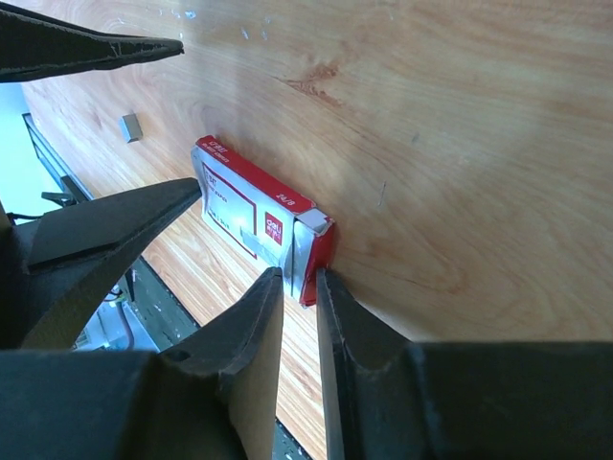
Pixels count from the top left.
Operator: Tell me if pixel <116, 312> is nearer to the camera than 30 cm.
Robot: nope
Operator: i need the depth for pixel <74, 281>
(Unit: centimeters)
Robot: roughly 13.1 cm
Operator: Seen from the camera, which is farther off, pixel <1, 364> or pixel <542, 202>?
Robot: pixel <542, 202>
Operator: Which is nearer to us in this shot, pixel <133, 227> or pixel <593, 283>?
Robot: pixel <593, 283>
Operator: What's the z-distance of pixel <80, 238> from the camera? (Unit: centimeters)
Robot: roughly 15.0 cm
